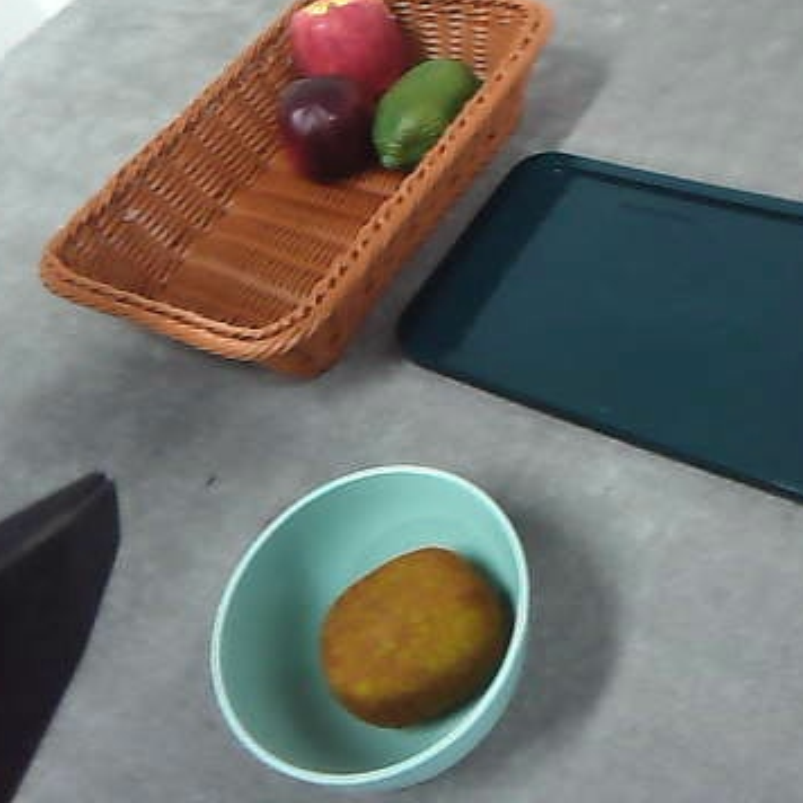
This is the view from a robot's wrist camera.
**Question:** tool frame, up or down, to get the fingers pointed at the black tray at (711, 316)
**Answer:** down

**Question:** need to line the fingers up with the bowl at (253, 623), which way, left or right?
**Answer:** left

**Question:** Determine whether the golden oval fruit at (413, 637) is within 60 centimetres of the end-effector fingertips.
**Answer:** yep

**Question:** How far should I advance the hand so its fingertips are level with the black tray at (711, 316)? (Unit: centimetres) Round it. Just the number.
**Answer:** 34

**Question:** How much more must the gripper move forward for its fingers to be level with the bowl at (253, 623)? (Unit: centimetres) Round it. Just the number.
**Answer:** 22

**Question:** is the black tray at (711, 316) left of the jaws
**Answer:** nope

